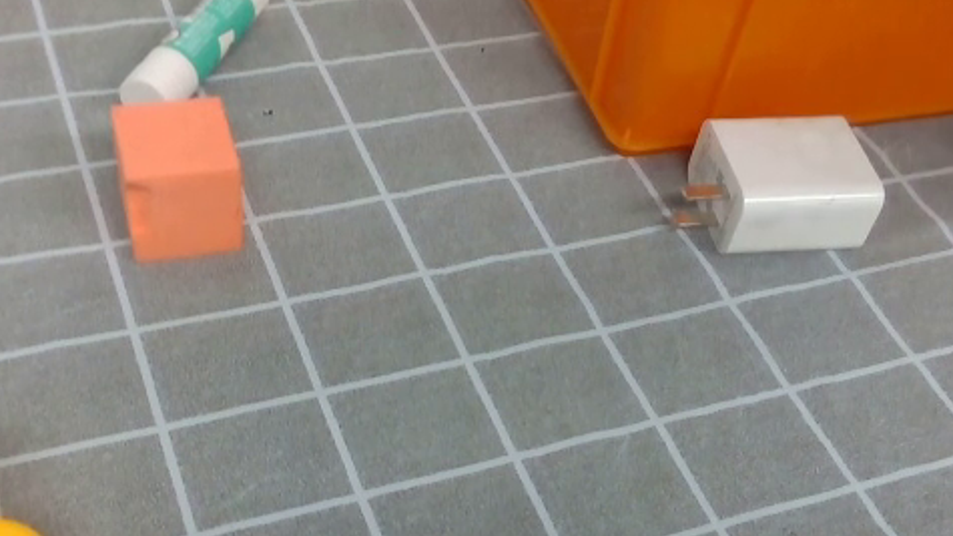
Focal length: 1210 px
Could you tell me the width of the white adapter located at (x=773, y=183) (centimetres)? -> Around 6.7 centimetres across.
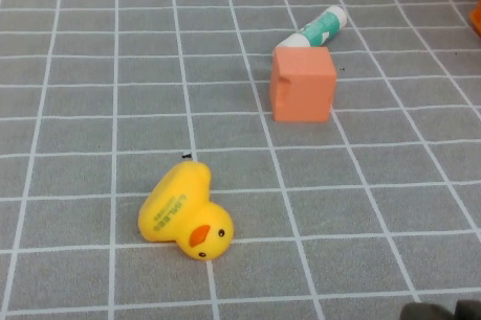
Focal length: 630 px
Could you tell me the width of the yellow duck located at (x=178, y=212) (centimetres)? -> Around 4.3 centimetres across.
